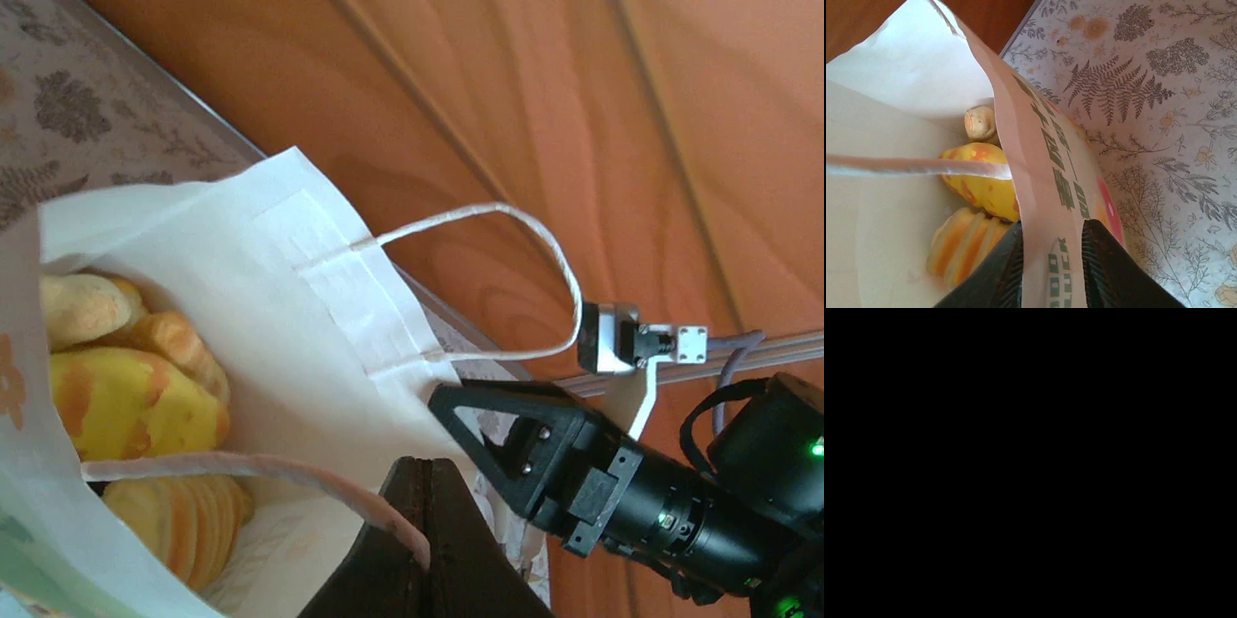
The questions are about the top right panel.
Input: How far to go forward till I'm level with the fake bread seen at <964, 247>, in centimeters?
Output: 8.1
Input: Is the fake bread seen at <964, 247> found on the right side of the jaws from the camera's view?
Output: No
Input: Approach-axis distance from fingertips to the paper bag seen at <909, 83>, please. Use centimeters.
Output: 14.3
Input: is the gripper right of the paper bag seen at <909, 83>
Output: Yes
